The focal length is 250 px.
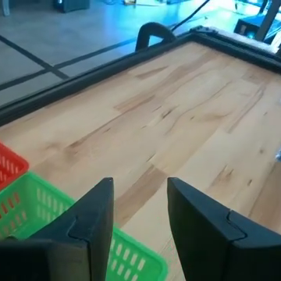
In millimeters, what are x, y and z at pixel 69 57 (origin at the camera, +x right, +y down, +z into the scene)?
(-689, -808, 2413)

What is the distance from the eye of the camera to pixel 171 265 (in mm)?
246

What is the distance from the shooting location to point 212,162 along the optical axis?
14.40 inches

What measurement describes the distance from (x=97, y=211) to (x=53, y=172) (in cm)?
25.3

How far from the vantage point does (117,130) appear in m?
0.386

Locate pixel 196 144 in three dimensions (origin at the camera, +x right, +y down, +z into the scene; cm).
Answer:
(8.3, 0.7, 38.8)

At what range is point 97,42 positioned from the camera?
2.756 m

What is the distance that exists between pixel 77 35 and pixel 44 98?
9.002 ft

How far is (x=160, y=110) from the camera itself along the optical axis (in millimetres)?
442

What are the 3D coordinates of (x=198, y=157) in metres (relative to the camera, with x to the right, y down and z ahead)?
(0.082, 0.025, 0.368)

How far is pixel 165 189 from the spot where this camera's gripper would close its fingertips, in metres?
0.211

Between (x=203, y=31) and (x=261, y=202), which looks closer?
(x=261, y=202)

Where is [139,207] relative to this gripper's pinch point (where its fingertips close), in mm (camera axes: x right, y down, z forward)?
(-3, 56, 180)

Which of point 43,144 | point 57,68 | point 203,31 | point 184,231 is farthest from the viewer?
point 57,68

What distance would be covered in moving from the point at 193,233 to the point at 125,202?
0.219 m

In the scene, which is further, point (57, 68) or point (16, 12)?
point (16, 12)

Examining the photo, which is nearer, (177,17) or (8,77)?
(8,77)

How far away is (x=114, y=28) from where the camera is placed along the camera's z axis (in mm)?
3150

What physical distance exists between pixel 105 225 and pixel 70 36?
3.085 metres

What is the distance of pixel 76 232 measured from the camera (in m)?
0.060

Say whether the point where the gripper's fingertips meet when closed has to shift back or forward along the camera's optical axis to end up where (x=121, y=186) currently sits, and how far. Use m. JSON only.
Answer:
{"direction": "forward", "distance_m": 0.197}

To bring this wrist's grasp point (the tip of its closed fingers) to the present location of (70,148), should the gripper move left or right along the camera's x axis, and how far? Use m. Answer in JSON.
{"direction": "left", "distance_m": 0.098}

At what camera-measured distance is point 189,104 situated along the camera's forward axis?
471mm

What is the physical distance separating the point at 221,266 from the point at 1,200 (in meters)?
0.205

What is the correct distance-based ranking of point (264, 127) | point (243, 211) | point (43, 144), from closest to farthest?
1. point (243, 211)
2. point (43, 144)
3. point (264, 127)

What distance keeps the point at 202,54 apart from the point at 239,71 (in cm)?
10.6

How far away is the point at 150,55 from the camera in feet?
1.944
